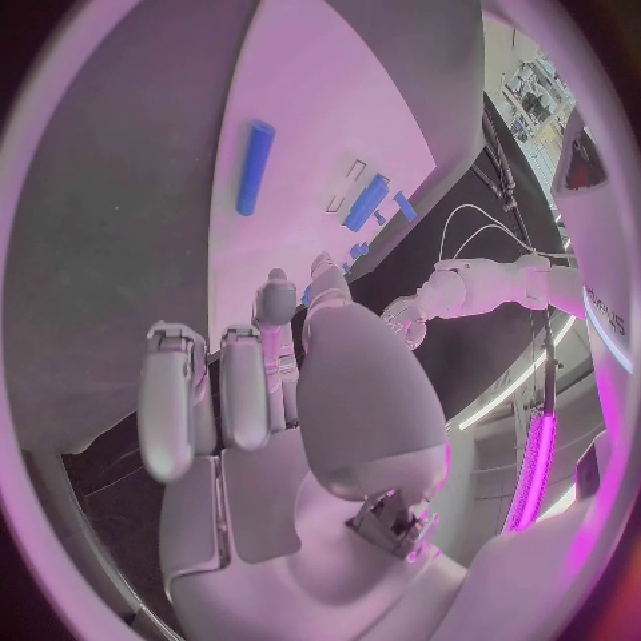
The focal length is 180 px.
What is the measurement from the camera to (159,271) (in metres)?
0.110

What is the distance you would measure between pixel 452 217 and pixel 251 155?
2.548 ft

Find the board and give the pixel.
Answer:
(334, 94)

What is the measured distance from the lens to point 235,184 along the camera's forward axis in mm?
103

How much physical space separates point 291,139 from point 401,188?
0.245 metres

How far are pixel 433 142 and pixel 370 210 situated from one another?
0.554 ft

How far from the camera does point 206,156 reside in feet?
0.254

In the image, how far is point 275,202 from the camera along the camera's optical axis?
5.53 inches

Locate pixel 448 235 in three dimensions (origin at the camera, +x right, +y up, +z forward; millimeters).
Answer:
(531, 266, 569)

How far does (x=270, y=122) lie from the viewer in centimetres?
8.2

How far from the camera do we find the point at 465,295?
31.3 centimetres

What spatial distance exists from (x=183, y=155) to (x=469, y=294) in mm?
484

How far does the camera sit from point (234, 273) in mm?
180

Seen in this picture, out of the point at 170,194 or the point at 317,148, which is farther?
the point at 317,148

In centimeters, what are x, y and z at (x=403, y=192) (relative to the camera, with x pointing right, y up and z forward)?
(16.7, 18.8, 27.9)

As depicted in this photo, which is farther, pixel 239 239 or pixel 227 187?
pixel 239 239

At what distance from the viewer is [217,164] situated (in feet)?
0.273

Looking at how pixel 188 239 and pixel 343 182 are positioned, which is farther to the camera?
pixel 343 182
